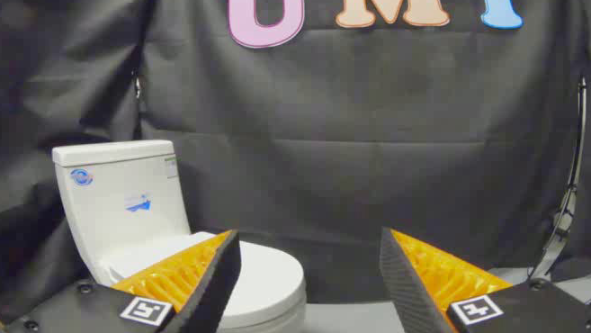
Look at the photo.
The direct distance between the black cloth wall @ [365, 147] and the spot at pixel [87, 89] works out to 0.910 m.
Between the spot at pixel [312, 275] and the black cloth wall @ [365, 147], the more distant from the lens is the spot at pixel [312, 275].
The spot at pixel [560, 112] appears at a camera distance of 0.663 m.
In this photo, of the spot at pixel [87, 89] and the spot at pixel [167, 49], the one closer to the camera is the spot at pixel [87, 89].
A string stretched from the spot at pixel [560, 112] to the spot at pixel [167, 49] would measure 1.410 m.
